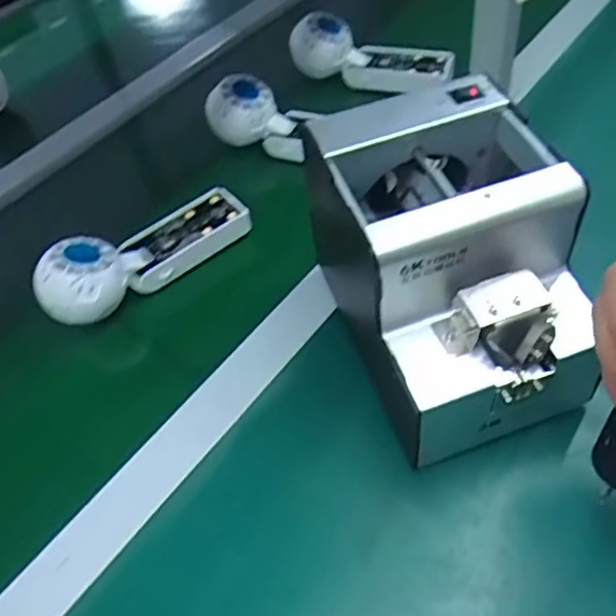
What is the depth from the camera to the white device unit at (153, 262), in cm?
50.5
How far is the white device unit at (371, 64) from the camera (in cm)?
66.7
